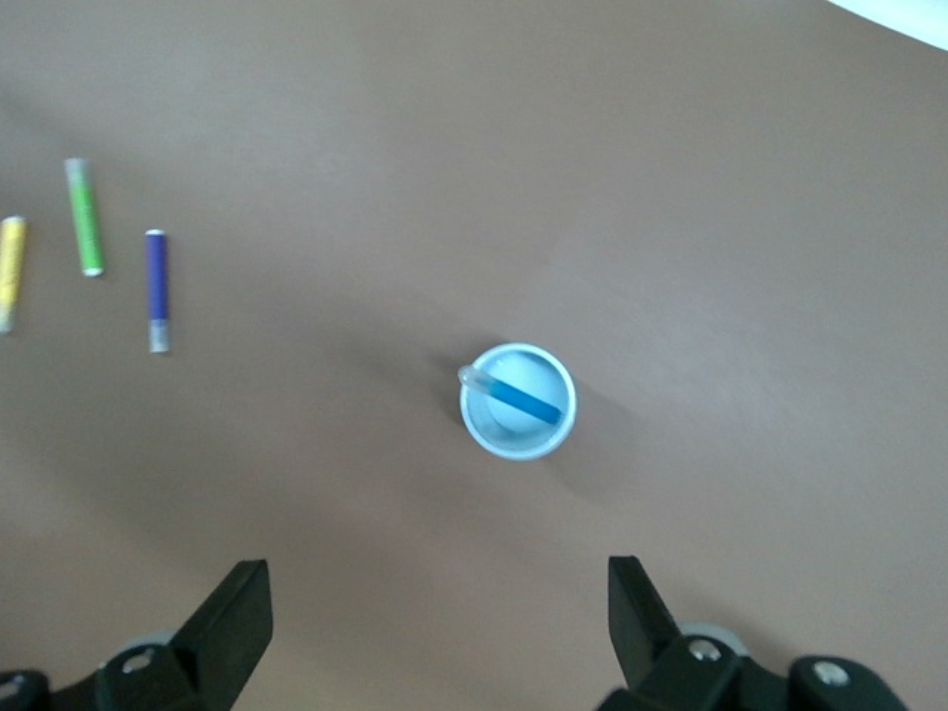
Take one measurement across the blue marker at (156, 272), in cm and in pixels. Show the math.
Real size ≈ 13.0 cm
Edge pixels: (155, 230), (159, 351)
Size in pixels = sqrt((159 - 155)^2 + (351 - 230)^2) = 121 px
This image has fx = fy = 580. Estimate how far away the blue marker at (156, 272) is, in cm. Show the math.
Distance = focal length * real size / size in pixels = 580 * 13.0 / 121 = 62.3 cm
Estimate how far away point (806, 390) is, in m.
0.50
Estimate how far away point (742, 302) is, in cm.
50.7
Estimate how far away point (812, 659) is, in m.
0.10
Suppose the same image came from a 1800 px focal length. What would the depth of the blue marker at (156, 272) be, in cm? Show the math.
Distance = focal length * real size / size in pixels = 1800 * 13.0 / 121 = 193.4 cm
